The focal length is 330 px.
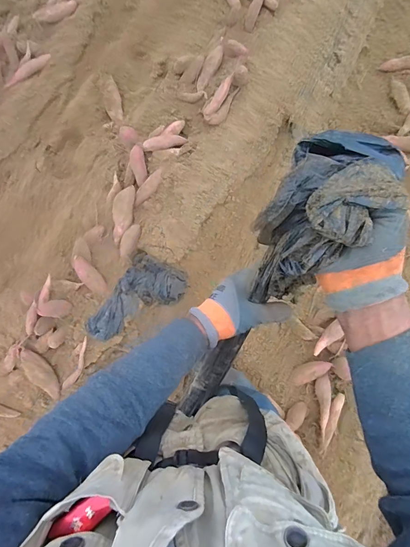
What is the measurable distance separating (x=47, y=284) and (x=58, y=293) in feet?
0.202

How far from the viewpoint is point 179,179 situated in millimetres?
1547

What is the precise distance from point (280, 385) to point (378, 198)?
1.275 meters

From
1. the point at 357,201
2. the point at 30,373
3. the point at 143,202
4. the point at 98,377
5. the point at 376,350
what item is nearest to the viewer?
the point at 357,201

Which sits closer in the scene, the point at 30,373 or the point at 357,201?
the point at 357,201

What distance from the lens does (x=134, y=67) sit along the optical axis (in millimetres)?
1875

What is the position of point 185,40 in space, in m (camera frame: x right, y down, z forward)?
(-0.115, -1.370, 1.928)

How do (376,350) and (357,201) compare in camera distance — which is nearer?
(357,201)

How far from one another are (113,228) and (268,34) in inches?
52.77

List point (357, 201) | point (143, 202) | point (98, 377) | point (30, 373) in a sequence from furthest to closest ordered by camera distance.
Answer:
point (143, 202)
point (30, 373)
point (98, 377)
point (357, 201)

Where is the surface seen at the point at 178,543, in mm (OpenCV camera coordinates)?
(-20, 201, 253)

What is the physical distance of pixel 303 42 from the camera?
5.708 ft

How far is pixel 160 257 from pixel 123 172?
477 mm

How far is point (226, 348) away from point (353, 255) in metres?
0.313

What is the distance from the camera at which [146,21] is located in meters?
1.906

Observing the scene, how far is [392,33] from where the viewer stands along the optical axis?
2.004 metres

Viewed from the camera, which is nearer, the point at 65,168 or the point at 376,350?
the point at 376,350

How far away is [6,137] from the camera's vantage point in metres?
1.721

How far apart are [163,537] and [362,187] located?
0.310 metres

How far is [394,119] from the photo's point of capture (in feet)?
5.735

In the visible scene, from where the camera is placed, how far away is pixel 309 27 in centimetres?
176.0

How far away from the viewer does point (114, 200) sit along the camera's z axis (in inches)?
63.24

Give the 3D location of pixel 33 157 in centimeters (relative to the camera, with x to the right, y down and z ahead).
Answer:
(-89.6, -60.6, 173.8)
